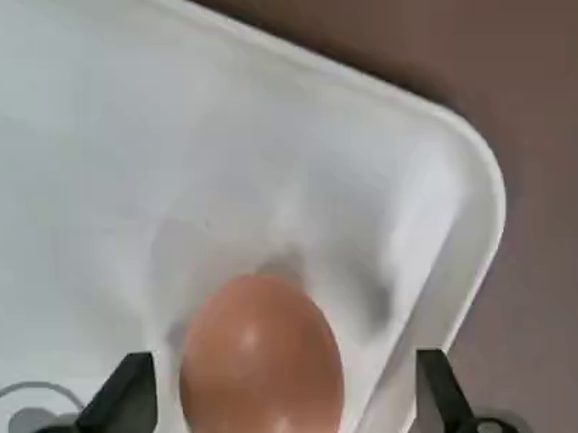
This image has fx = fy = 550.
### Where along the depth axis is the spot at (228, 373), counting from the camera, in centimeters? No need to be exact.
The distance from the camera to the spot at (228, 373) is 14 cm.

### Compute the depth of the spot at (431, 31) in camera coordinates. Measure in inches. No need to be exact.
The range from the camera to the spot at (431, 31) is 6 in.

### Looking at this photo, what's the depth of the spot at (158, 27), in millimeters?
From the lens, the spot at (158, 27) is about 138 mm away.

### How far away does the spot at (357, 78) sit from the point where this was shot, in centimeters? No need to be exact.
Along the camera's viewing axis, the spot at (357, 78) is 14 cm out.

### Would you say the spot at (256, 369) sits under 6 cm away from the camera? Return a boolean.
False

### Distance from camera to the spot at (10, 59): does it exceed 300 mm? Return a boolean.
False

